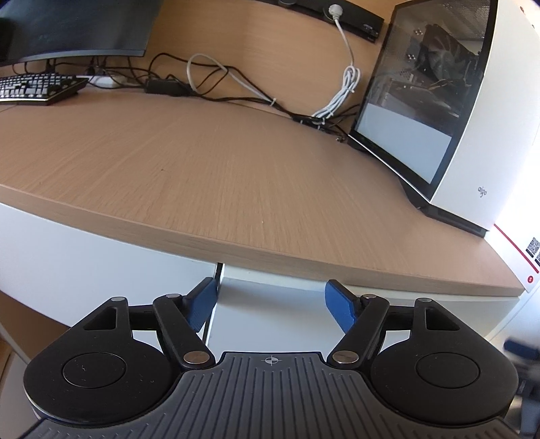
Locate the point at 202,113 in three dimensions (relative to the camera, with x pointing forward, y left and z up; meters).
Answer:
(0.384, 0.113, 0.186)

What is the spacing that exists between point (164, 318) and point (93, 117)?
1.018 ft

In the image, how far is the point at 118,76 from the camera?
46.4cm

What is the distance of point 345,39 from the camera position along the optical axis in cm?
43.6

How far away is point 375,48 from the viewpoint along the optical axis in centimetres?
49.3

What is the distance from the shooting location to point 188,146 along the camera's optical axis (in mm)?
240

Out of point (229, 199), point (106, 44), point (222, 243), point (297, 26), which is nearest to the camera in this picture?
point (222, 243)

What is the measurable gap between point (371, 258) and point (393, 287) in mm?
32

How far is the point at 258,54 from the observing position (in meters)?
0.503

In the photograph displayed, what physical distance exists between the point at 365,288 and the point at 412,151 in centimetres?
28.3

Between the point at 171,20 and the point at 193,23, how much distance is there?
0.191ft

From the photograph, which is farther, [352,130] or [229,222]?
[352,130]

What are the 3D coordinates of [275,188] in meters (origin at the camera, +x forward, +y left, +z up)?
(0.215, -0.005, 0.032)

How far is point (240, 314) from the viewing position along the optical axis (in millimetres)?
160

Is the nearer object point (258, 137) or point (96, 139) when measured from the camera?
point (96, 139)

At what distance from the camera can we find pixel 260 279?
0.150 meters

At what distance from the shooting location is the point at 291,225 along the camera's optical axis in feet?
0.571

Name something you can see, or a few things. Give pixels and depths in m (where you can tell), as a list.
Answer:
- monitor [68, 26]
- white computer case [473, 134]: 0.238 m
- keyboard [36, 88]
- wooden desk [202, 176]: 0.194 m
